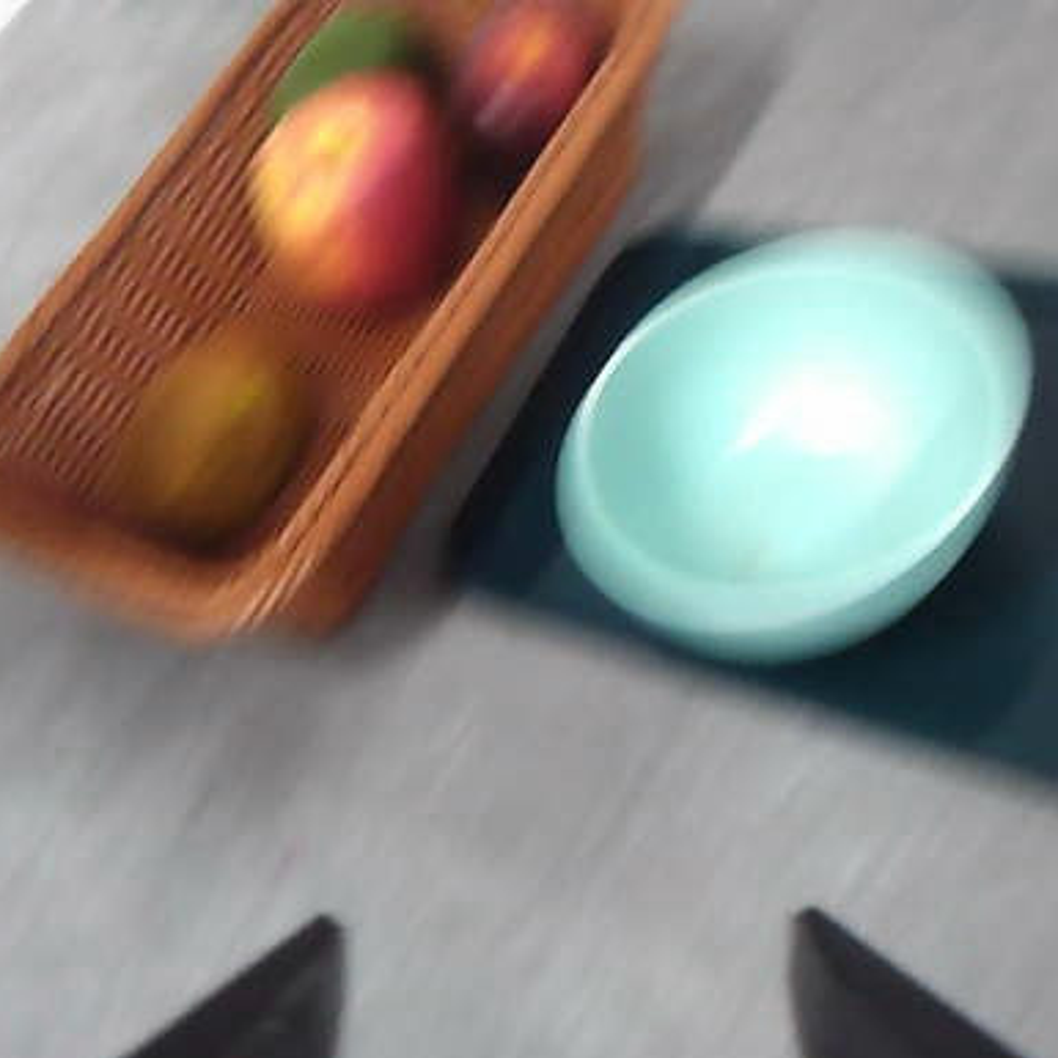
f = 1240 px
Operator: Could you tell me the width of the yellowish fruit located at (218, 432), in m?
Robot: 0.058 m
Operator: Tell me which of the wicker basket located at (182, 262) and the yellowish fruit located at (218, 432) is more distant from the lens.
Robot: the wicker basket
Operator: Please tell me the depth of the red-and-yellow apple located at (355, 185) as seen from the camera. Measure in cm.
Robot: 43.7 cm
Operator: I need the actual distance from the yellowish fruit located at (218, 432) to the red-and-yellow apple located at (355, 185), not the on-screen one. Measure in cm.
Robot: 10.0 cm
